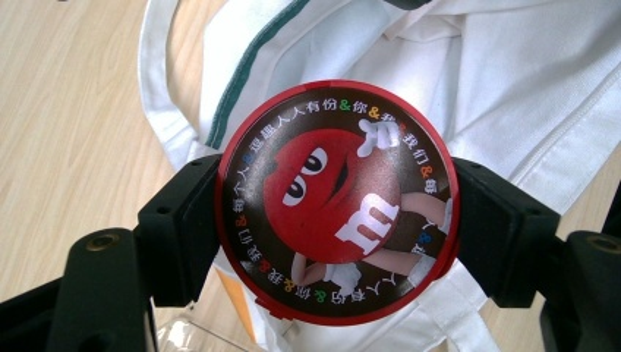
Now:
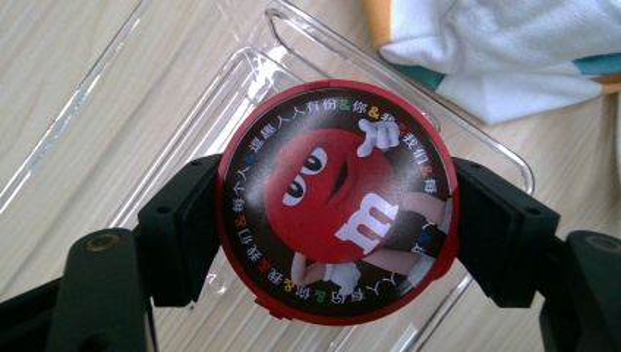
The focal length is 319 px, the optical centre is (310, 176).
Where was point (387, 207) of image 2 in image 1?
moved
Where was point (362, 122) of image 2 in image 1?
moved
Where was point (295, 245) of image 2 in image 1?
moved
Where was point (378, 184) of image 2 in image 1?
moved
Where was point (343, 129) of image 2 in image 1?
moved
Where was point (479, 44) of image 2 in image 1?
out of view
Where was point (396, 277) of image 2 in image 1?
on the gripper
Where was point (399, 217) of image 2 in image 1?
moved
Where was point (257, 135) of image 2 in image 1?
moved
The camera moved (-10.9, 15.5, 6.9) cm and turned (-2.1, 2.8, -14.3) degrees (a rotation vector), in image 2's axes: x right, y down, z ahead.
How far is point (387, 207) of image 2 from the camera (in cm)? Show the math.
Same point in image 1: it moved, so can't triangulate
Estimated depth ~ 7.4 cm
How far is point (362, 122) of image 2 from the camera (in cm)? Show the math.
Same point in image 1: it moved, so can't triangulate
Estimated depth ~ 7.5 cm
